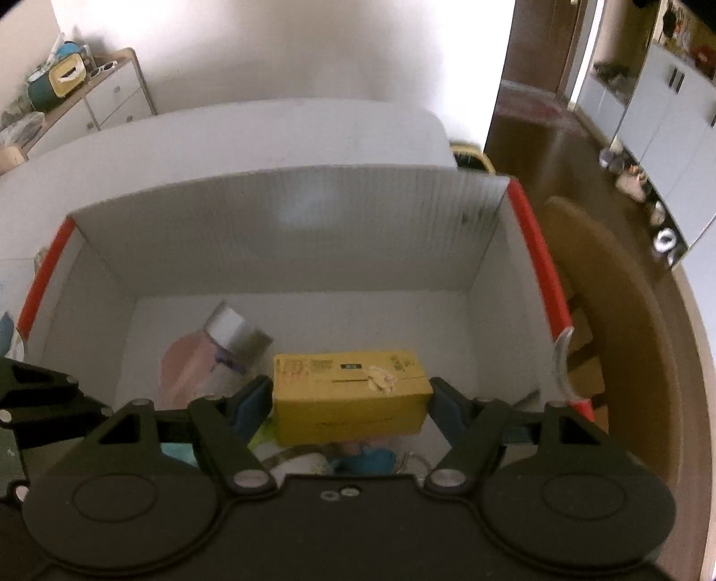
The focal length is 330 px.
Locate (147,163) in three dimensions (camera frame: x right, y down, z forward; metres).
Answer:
(-0.270, -0.188, 0.348)

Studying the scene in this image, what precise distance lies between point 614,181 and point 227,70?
196.1cm

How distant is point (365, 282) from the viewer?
22.4cm

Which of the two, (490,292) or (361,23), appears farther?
(361,23)

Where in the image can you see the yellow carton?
(348, 390)

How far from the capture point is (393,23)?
2.259ft

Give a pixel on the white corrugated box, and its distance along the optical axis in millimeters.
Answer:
(286, 214), 173 millimeters

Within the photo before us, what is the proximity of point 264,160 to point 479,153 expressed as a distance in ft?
3.138

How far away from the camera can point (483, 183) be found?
0.502ft

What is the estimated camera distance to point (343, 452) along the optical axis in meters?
0.153

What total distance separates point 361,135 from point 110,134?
45.0cm

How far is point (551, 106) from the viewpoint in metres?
1.702

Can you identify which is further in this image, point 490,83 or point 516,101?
point 516,101

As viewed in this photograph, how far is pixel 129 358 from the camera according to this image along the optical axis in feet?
0.705

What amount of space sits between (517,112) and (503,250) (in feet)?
6.878

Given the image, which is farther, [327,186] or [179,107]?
[179,107]

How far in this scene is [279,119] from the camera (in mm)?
365

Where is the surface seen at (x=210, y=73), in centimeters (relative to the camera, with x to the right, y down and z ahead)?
(-47.1, -76.9, 82.3)

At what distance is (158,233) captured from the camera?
17.6cm
